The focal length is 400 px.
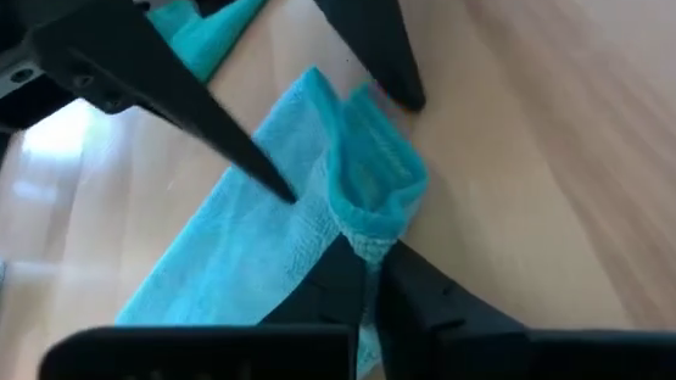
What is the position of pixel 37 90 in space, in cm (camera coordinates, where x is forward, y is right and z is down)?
(14.0, -11.0, -3.6)

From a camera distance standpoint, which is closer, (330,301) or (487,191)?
(330,301)

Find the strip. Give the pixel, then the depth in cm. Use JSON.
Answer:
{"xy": [219, 272], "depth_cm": 17.0}

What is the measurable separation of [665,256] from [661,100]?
3.9 cm

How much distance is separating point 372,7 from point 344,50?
4.7cm

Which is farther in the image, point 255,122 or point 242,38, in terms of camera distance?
point 242,38

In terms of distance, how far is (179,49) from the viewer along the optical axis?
0.849 feet

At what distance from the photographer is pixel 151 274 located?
0.199 meters

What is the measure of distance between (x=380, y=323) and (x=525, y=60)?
0.303ft

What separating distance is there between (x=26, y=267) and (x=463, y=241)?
0.413m

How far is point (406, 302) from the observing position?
72mm

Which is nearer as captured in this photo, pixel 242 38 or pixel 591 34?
pixel 591 34

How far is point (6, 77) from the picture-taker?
0.120 meters

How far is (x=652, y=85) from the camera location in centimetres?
10.0

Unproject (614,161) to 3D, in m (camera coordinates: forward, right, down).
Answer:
(0.100, 0.070, -0.007)

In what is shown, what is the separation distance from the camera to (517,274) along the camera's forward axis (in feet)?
0.347

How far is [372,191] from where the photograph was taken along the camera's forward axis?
12.9 cm

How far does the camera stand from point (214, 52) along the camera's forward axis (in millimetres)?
242
